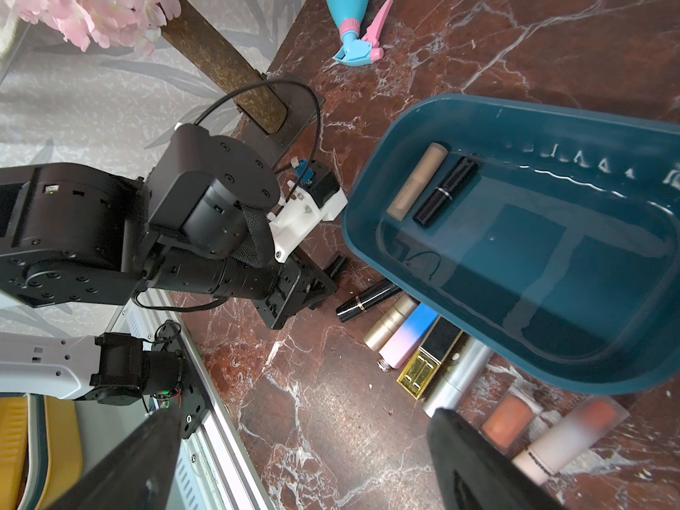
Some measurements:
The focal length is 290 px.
Query: The teal storage box at (565,261), left of the hand or right of it? Format: JSON
Result: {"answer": "right"}
Query: How far are you from the white screwed bracket at (299,216)? Measure from the fingertips. (Unit: cm) Format: JSON
Result: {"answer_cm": 19.8}
